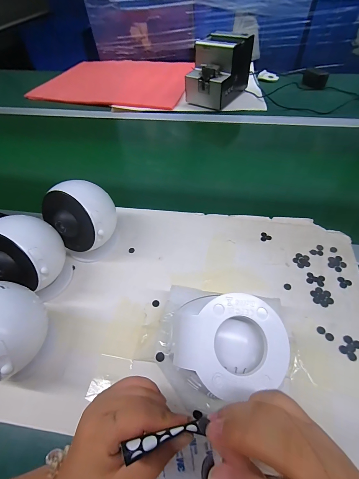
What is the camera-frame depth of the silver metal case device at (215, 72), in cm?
72.9
